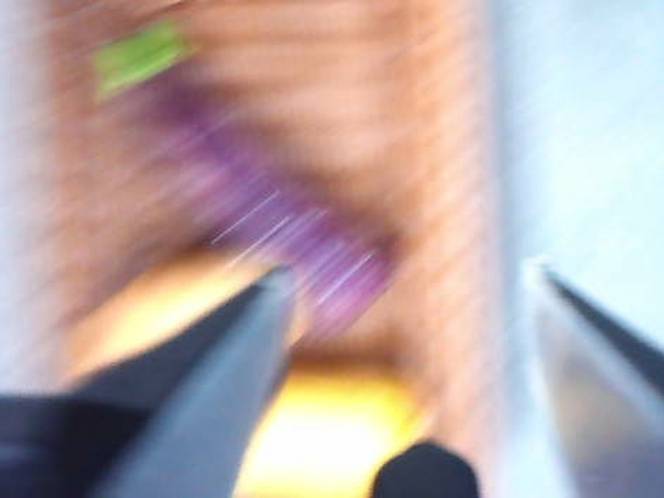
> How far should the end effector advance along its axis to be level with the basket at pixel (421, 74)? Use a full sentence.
Depth-wise, along the approach, the basket at pixel (421, 74) lies in front of the fingers by 19 centimetres.
